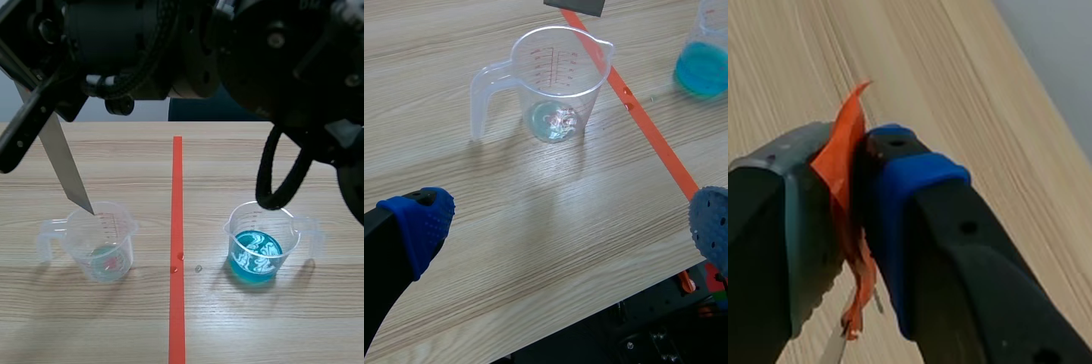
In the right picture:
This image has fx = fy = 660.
[request] Depth estimate for point (761, 130), please. I need it in cm.
[reply] Roughly 53.2 cm
[request] Point (940, 149) farther than point (991, 282) by? I need it in cm.
[reply] Roughly 51.0 cm
[request] Which sits in front relative to the camera, point (990, 360) or point (753, 203)?
[reply] Point (990, 360)
[request] Please report the distance between the lens and point (887, 56). I need it in cm.
[reply] Roughly 63.7 cm
[request] Guess how far point (1047, 137) is from the lens. I need it in cm.
[reply] Roughly 64.7 cm
[request] I'd like to know the distance between point (940, 149) and point (761, 130). I need it in cm.
[reply] Roughly 15.9 cm
